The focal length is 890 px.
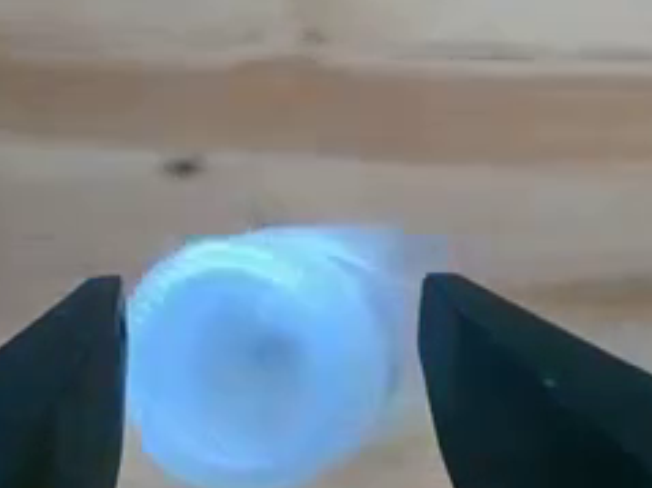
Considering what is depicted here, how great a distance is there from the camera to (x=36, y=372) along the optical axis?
76 mm

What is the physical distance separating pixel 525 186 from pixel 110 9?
0.087m

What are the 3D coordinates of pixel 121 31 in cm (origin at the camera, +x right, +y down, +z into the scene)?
(-4.1, -4.2, 17.0)

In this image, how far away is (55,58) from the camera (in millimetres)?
169

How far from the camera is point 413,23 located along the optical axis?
17.1 cm

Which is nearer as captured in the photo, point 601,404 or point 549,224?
point 601,404

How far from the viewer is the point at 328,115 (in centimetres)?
17.2

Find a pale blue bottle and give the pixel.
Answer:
[255, 361]

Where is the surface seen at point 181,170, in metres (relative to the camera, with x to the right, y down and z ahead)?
(-0.029, -0.015, 0.172)

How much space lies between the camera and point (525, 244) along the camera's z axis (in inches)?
6.87

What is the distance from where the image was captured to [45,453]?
68 mm

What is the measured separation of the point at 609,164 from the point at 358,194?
47 mm

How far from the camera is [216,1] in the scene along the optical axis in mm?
170

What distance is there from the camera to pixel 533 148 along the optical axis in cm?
17.3

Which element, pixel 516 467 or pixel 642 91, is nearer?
pixel 516 467

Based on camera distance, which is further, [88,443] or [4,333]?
[4,333]

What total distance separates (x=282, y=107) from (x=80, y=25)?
44 mm
